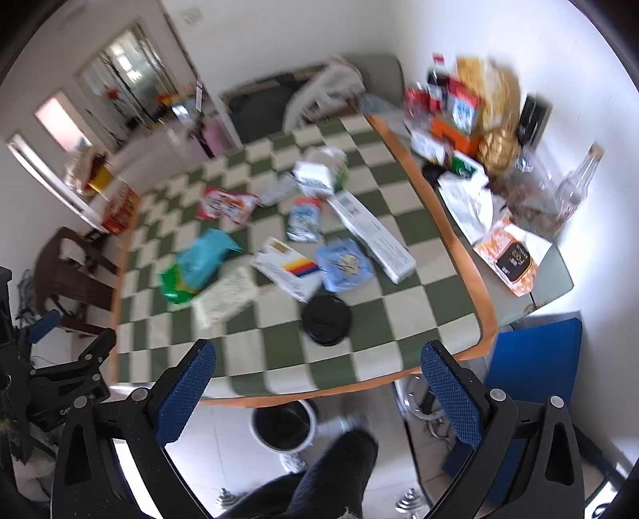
point (172, 87) z-depth (meters):
2.6
point (166, 115) distance to camera (meters):
2.7
lens-to-point (145, 168) distance (meters):
2.2
point (125, 186) distance from point (166, 115) (meters):
2.0
point (162, 206) z-depth (meters):
0.7
depth of point (389, 125) (meters):
0.6
point (125, 186) observed depth (meters):
1.7
